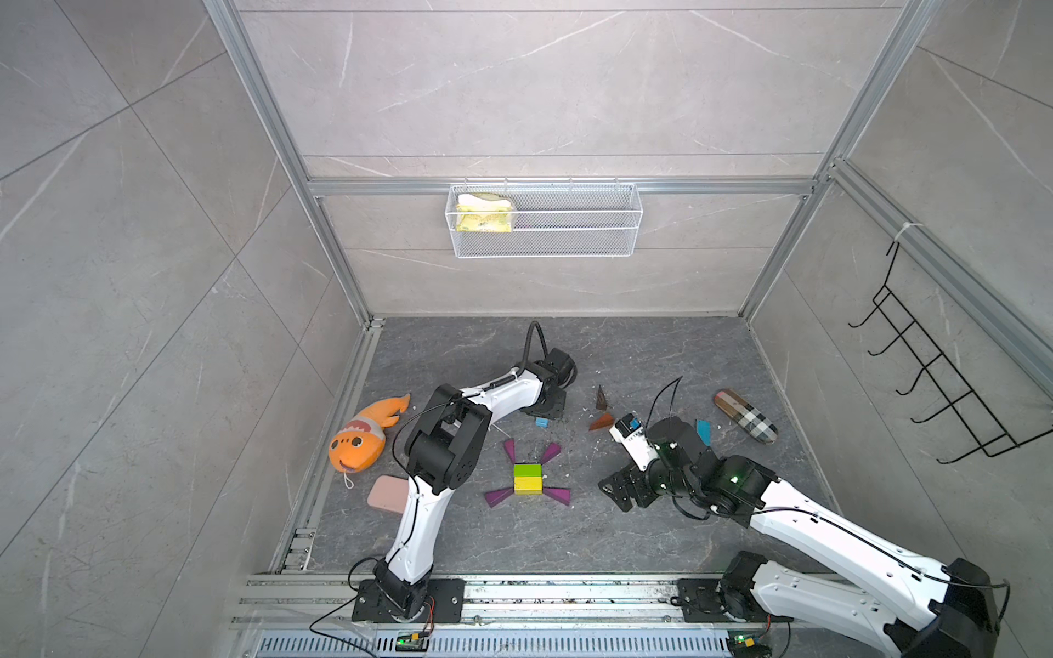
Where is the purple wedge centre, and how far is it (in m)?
(564, 495), 0.865 m
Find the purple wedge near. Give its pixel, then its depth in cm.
(494, 497), 85.8 cm
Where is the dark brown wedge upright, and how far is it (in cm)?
(601, 403), 100.4 cm
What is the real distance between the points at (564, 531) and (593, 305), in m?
0.67
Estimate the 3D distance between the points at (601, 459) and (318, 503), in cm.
64.7
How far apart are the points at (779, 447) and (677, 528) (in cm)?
34.1
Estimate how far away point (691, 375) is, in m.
1.09
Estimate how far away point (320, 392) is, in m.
1.04
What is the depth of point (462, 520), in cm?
85.0
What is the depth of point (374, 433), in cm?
89.4
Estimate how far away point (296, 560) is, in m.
0.81
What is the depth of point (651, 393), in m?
1.05
